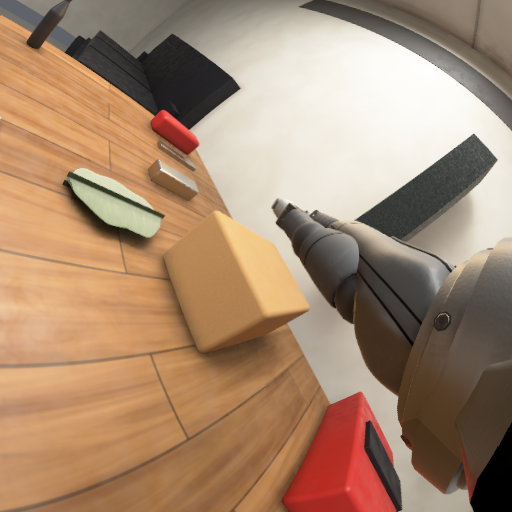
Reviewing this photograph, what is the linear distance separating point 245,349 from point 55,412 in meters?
0.436

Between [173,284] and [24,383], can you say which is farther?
[173,284]

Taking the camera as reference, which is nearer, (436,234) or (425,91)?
(436,234)

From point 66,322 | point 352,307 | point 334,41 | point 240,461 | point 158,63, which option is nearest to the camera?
point 352,307

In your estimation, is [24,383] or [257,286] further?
[257,286]

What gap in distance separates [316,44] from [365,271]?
2.018 meters

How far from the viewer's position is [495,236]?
2.208 ft

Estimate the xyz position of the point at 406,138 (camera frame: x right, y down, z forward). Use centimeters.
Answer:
(74.3, -58.0, 91.8)

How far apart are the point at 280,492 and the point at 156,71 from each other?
127.61 inches

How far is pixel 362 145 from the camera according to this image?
1.015 metres

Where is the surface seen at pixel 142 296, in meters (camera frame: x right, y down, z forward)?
(-0.190, 0.068, 0.366)

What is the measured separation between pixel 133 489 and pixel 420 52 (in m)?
2.153

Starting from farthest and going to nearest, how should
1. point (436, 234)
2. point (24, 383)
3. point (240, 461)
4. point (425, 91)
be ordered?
point (425, 91) → point (436, 234) → point (240, 461) → point (24, 383)

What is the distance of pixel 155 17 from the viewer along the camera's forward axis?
2.928 metres

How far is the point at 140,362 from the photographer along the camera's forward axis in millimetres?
285

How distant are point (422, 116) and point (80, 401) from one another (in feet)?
5.107

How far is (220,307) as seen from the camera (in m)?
0.387

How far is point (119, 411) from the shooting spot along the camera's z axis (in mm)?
210

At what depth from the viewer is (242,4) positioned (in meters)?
1.879

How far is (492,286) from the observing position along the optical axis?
26 millimetres

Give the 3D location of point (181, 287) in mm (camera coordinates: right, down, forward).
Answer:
(-140, 59, 431)

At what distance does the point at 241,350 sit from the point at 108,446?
37.6 centimetres

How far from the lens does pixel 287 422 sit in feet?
1.554
